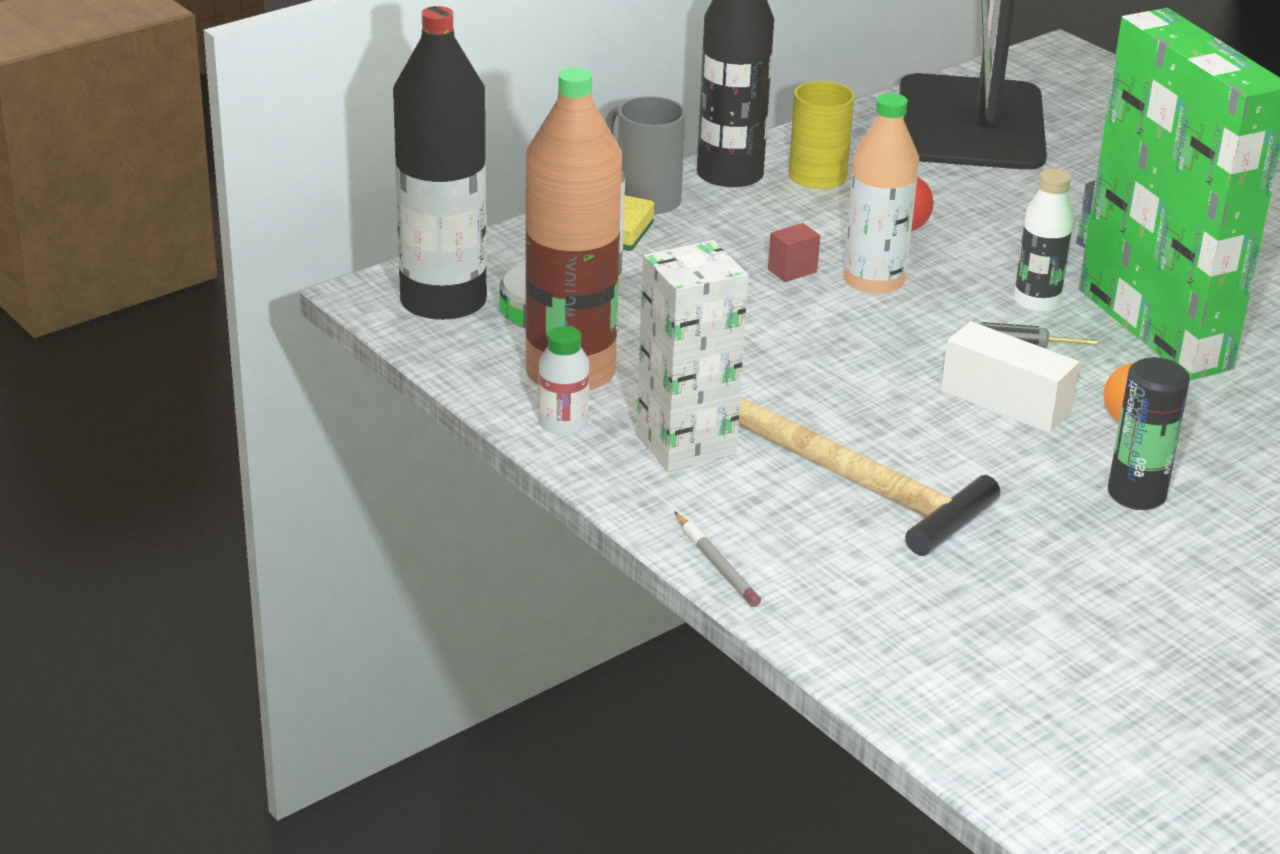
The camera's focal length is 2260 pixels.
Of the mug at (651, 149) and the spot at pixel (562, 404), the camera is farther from the mug at (651, 149).
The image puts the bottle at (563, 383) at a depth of 2.07 m.
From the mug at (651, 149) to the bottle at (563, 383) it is 0.44 m.
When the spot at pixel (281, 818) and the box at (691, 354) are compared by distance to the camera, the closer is the box at (691, 354).
